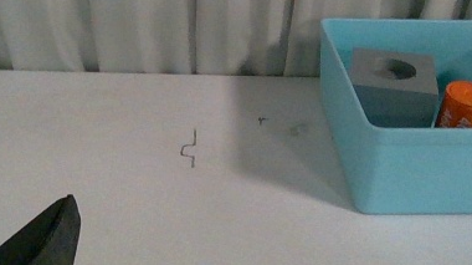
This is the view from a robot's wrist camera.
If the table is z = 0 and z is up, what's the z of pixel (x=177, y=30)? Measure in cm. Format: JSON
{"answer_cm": 7}
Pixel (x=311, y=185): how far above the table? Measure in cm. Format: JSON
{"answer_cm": 0}
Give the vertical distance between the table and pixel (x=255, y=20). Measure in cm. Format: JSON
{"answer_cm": 8}
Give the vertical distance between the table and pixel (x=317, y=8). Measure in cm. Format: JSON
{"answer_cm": 11}
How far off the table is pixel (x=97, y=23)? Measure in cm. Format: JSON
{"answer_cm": 8}
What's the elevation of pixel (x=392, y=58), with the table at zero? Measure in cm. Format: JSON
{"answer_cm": 9}
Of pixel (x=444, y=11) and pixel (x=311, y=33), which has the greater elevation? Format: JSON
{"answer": "pixel (x=444, y=11)"}
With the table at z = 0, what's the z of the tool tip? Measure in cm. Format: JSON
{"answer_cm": 26}
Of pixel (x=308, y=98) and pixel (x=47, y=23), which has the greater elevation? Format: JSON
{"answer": "pixel (x=47, y=23)"}
